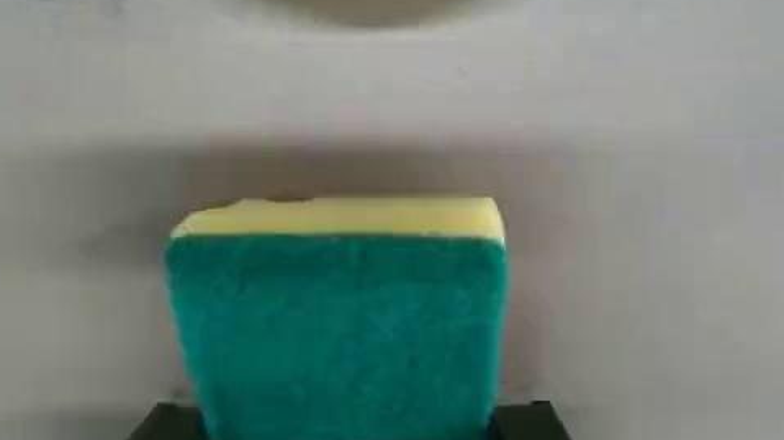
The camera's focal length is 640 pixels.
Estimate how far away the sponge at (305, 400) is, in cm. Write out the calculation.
Real span ~ 5.7 cm
Edge pixels: (200, 400), (491, 400)
Span in the image = 491 - 200 = 291 px
Distance from the camera = focal length * real span / span in the image = 640 * 5.7 / 291 = 12.5 cm
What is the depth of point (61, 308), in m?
0.158
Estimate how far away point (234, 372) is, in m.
0.120
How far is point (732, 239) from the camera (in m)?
0.156
